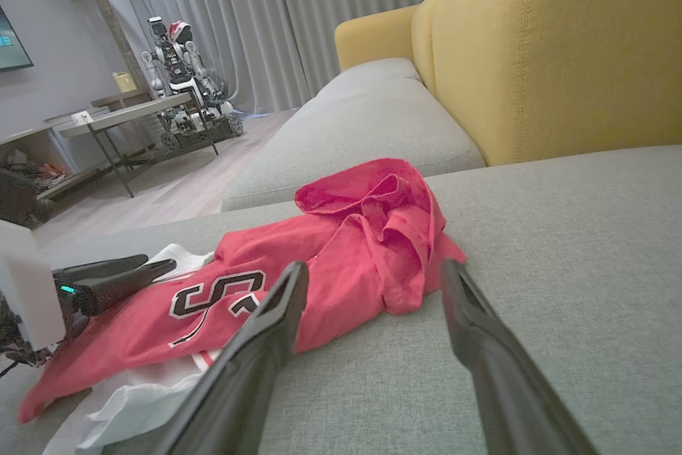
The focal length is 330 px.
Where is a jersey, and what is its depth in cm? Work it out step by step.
Position in the image: (348, 255)
Edge pixels: (46, 367), (442, 216)
Apparent size = sqrt((442 - 46)**2 + (367 - 216)**2) = 424 px
Actual size ~ 30.6 cm
Distance = focal length * actual size / apparent size = 330 * 30.6 / 424 = 23.8 cm
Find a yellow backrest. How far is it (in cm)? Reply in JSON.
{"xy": [541, 61], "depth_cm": 47.5}
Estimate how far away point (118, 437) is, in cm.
17.5
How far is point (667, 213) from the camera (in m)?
0.277
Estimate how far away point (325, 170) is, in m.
0.643
